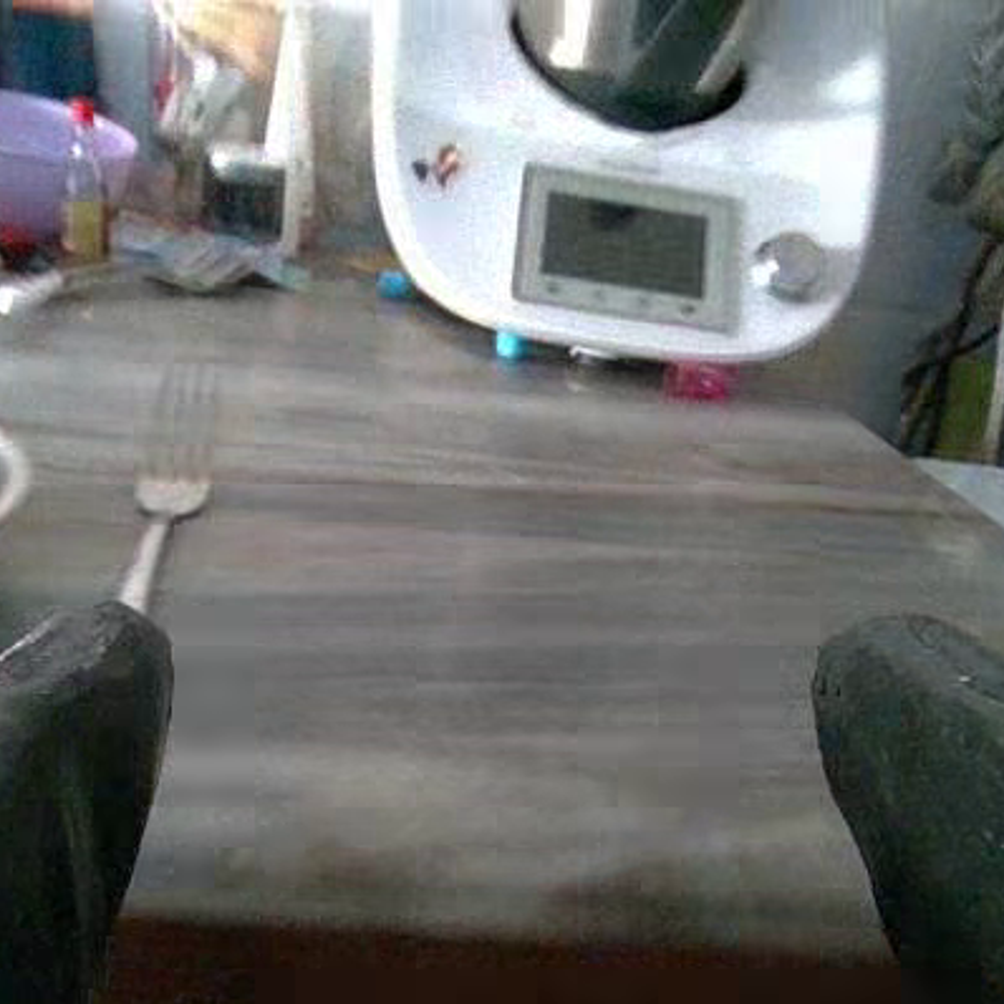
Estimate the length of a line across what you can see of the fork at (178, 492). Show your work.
True size ≈ 2.4 cm
Opposite edges: (136, 482), (205, 499)
Apparent size = sqrt((205 - 136)^2 + (499 - 482)^2) = 71 px
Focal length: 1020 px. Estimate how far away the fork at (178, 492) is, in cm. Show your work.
Depth = focal length * true size / apparent size = 1020 * 2.4 / 71 = 34.5 cm
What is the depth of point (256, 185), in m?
0.669
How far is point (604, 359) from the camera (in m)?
0.564
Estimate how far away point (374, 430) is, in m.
0.417
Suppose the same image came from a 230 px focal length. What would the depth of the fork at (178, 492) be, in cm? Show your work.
Depth = focal length * true size / apparent size = 230 * 2.4 / 71 = 7.8 cm
